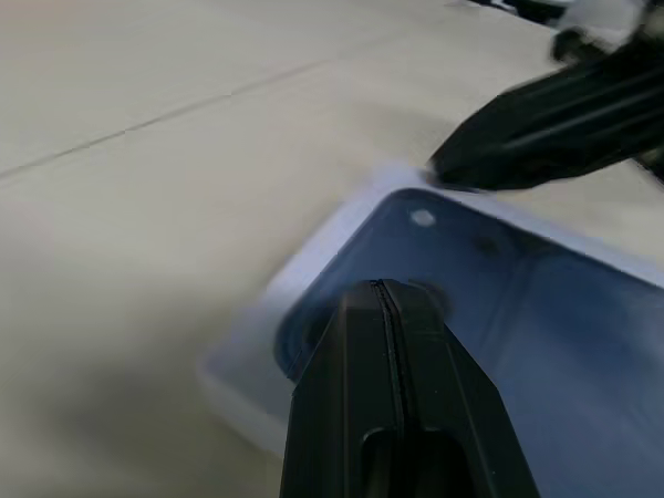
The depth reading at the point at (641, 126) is 12.1 cm.
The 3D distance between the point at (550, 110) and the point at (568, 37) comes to 3.2 cm.
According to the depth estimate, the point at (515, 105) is 13.2 cm from the camera.
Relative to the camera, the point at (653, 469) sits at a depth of 9.2 cm.
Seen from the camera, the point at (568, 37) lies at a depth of 13.8 cm.
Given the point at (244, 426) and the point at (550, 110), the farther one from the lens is the point at (550, 110).
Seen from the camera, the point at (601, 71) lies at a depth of 12.6 cm.
